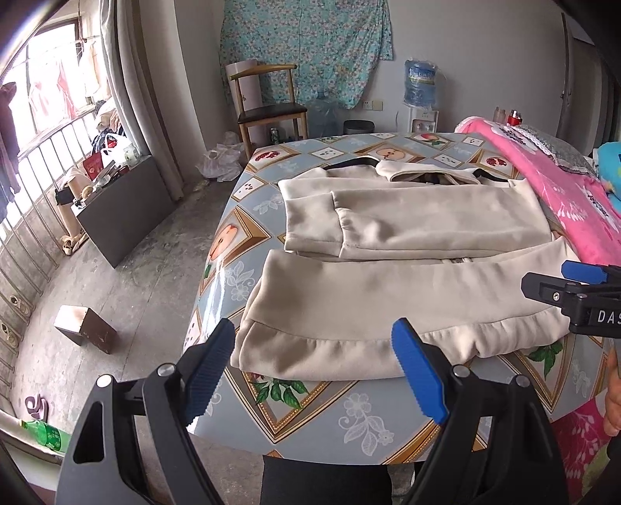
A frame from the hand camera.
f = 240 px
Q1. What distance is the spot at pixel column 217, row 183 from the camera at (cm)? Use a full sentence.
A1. The camera is separated from the spot at pixel column 217, row 183 by 148 centimetres.

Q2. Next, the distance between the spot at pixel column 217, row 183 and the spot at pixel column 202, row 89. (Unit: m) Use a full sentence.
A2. A straight line from the spot at pixel column 217, row 183 to the spot at pixel column 202, row 89 would be 0.71 metres long.

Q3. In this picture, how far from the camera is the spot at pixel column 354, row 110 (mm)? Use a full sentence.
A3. The spot at pixel column 354, row 110 is at a depth of 1655 millimetres.

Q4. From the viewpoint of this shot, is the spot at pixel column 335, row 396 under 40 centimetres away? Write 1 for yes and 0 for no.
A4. 1

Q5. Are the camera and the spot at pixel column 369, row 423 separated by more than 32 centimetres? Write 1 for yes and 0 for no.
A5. 0

